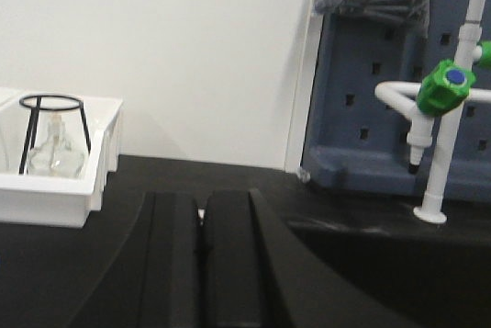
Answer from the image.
* **max dimension of the green-capped tap @ 446,86:** 0.06 meters
* **est. distance the blue-grey pegboard @ 357,149 to the green-capped tap @ 446,86:** 0.36 meters
